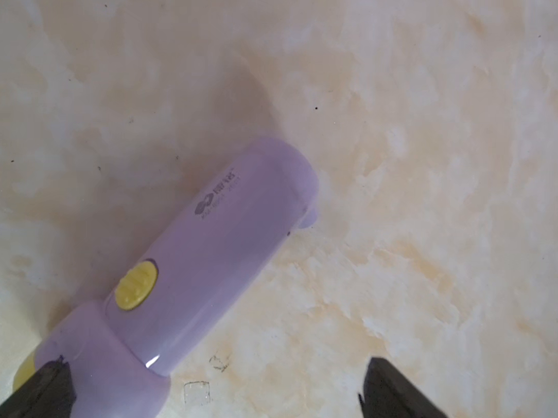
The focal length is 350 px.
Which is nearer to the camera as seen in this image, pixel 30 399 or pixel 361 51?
pixel 30 399

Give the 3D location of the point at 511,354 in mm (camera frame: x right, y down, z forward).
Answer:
(143, 86, 260)

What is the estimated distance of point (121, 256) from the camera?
13.5cm

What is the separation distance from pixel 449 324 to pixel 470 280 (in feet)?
0.091

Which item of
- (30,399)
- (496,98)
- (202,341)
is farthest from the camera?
(496,98)

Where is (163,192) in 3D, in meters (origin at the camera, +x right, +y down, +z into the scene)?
(-0.050, -0.007, 0.141)

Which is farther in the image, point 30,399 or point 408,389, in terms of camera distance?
point 408,389

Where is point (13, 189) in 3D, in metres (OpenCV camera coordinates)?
(-0.100, -0.006, 0.113)

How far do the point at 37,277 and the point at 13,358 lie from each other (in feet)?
0.100

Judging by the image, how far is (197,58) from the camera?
0.143 m

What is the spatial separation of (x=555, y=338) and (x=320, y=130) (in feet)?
0.742

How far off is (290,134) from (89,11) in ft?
0.326

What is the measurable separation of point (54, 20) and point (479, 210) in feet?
0.797

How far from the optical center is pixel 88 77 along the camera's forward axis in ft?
0.399

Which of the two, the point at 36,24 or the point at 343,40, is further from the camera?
the point at 343,40

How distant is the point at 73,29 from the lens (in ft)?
0.385

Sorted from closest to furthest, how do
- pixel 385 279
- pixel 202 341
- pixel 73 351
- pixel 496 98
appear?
1. pixel 73 351
2. pixel 202 341
3. pixel 385 279
4. pixel 496 98

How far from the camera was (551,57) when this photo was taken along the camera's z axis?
9.97 inches

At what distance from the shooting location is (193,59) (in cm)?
14.2

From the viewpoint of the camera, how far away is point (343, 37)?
6.97 inches

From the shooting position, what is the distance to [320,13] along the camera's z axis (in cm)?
17.0

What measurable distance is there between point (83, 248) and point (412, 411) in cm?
11.7

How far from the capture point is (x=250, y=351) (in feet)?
0.554
